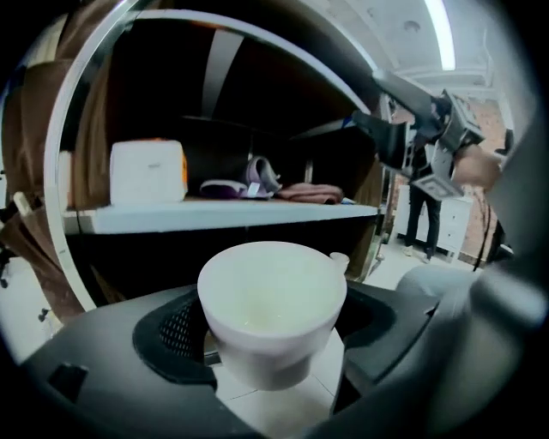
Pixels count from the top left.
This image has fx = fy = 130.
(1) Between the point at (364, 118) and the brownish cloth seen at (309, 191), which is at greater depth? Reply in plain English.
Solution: the brownish cloth seen at (309, 191)
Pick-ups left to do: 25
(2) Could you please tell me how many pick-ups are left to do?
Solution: There are 25 pick-ups left to do.
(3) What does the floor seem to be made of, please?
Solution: Pale tiles, it seems.
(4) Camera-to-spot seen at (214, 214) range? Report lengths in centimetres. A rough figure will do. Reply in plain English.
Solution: The depth is 14 cm.
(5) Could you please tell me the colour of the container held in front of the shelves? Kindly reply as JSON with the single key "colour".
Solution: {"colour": "white"}
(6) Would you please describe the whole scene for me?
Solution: A wide-angle view shows a gripper in the foreground with a cup, facing a shelving unit with a dark interior. A few items, including a boxy object and what look like shoes, rest on the shelf. To the right are a robotic arm, a person standing in the background and a bright ceiling light.
